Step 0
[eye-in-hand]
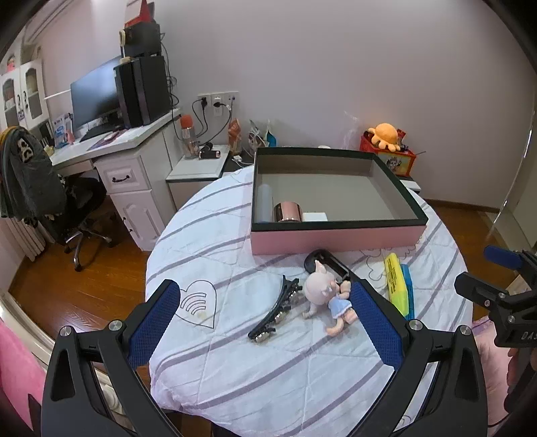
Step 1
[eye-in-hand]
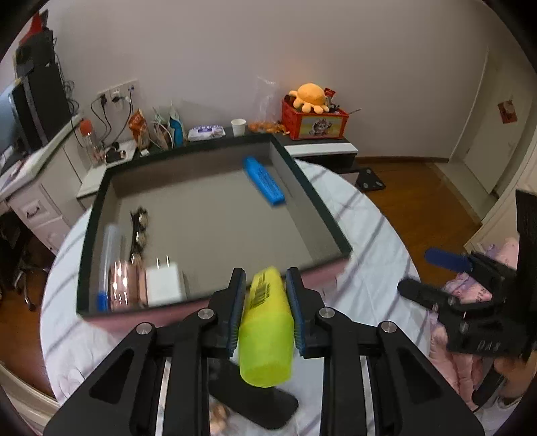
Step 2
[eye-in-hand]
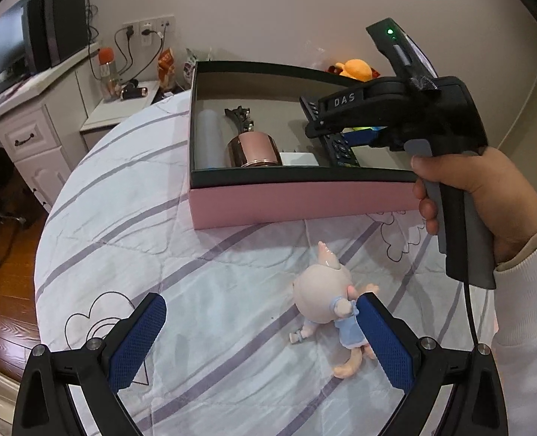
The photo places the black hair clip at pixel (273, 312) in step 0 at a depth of 21.4 centimeters.
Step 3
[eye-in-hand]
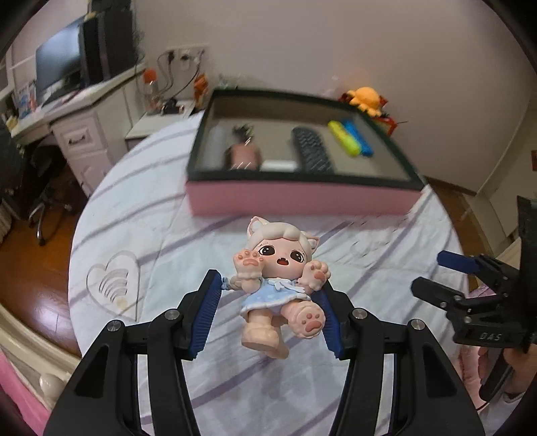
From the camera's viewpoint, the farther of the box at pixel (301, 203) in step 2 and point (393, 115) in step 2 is the box at pixel (301, 203) in step 2.
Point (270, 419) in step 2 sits 10.0 centimeters from the camera.
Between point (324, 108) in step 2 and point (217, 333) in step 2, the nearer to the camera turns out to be point (217, 333) in step 2.
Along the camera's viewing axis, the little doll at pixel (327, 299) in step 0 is 20.8 centimeters out.
